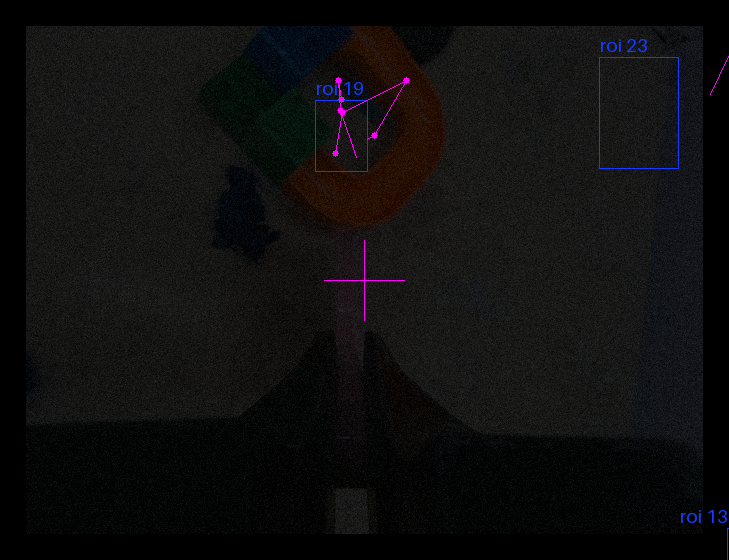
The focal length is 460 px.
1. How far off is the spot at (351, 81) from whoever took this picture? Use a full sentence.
From the viewpoint of this photo, the spot at (351, 81) is 31.2 cm away.
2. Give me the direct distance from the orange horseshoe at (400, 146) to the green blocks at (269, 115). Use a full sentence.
The straight-line distance between the orange horseshoe at (400, 146) and the green blocks at (269, 115) is 9.8 cm.
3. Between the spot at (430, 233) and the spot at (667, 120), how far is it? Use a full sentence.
The distance from the spot at (667, 120) to the spot at (430, 233) is 38.5 cm.
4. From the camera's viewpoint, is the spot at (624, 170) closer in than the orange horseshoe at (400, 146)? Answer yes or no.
no
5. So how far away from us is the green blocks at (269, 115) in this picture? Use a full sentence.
The camera is separated from the green blocks at (269, 115) by 23.0 cm.
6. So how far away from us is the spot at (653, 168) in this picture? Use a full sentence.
The distance from the camera to the spot at (653, 168) is 50.3 cm.
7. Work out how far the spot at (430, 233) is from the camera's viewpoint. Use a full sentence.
From the look of it, the spot at (430, 233) is 34.9 cm from the camera.
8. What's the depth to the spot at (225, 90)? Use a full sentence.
The scene depth at the spot at (225, 90) is 24.2 cm.
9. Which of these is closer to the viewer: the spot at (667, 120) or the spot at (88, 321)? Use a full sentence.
Between the spot at (667, 120) and the spot at (88, 321), the one more in the foreground is the spot at (88, 321).
